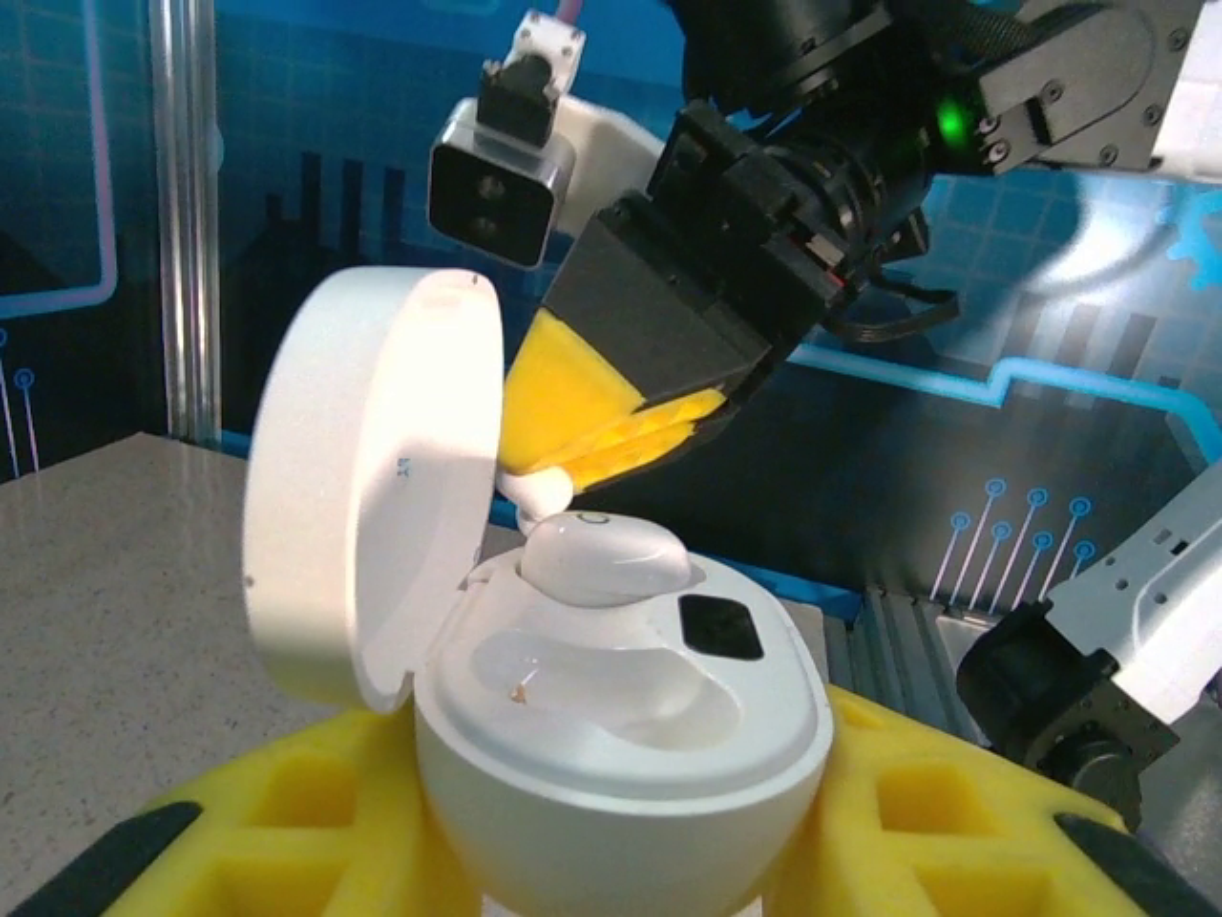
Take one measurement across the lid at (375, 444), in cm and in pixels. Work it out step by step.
Real size ≈ 3.6 cm
Opposite edges: (338, 703), (401, 268)
Size in the image = √((401 - 338)² + (703 - 268)²) = 440 px
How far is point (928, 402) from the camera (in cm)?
65.3
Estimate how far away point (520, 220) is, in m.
0.24
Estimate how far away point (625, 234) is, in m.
0.20
